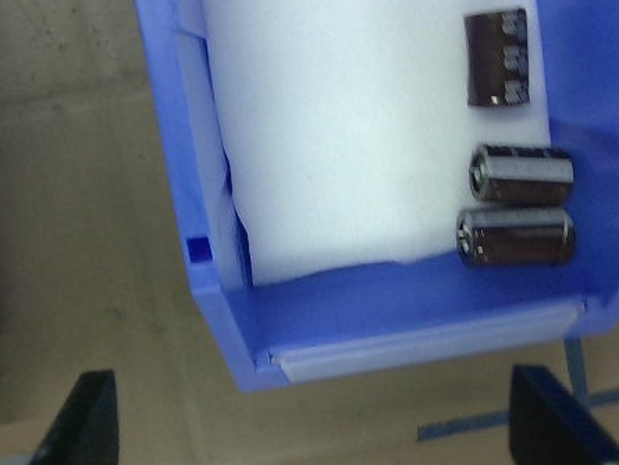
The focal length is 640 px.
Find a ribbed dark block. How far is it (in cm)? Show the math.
Position in the image: (497, 59)
Edges: (495, 12), (499, 107)
Size in the image = √((499 - 495)² + (107 - 12)²) = 95 px
Actual size ≈ 4.6 cm
Depth = focal length × actual size / size in the image = 640 × 4.6 / 95 = 31.0 cm
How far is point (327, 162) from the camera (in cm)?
34.9
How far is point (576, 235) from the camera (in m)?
0.325
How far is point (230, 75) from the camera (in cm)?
34.0
